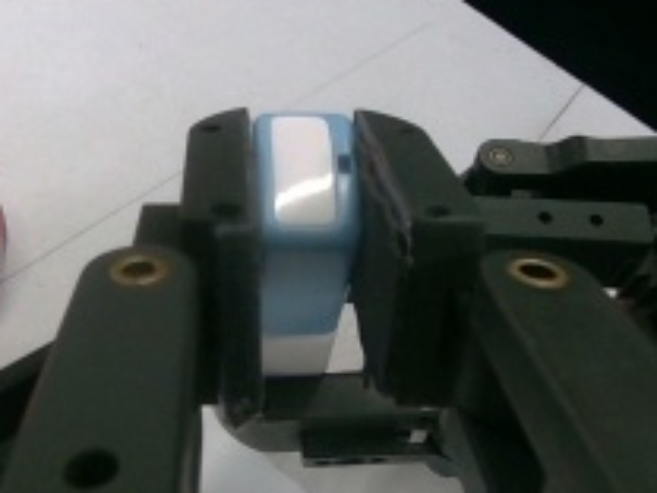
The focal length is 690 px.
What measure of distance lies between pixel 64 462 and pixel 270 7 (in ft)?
1.069

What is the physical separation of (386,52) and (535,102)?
0.315 ft

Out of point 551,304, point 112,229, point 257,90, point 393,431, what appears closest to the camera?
point 551,304

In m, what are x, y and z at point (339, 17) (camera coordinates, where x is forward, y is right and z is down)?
(0.371, 0.005, -0.124)

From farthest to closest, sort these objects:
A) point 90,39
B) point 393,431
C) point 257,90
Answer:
point 257,90
point 90,39
point 393,431

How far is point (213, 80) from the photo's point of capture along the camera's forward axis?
0.287 meters

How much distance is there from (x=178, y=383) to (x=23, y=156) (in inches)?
7.16

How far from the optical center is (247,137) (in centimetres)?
10.6

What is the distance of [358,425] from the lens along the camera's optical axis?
0.126 meters

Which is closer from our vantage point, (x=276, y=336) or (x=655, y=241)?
(x=276, y=336)

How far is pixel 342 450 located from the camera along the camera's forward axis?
131mm

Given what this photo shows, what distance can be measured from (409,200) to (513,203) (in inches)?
2.71

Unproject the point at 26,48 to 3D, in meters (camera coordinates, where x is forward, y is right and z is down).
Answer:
(0.248, -0.115, -0.075)

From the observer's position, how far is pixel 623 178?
0.151 meters

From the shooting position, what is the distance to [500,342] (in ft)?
0.246

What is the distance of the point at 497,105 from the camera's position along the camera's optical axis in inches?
15.01

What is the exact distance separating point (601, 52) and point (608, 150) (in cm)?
66.1

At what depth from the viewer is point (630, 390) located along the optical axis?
0.064 m

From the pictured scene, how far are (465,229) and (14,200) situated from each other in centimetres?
16.5

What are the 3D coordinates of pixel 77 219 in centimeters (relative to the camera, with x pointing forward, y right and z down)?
(21.0, -8.0, -0.9)

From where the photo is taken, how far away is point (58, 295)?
0.190 m

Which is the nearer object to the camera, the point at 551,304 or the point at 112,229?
the point at 551,304

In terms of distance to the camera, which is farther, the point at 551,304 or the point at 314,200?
the point at 314,200
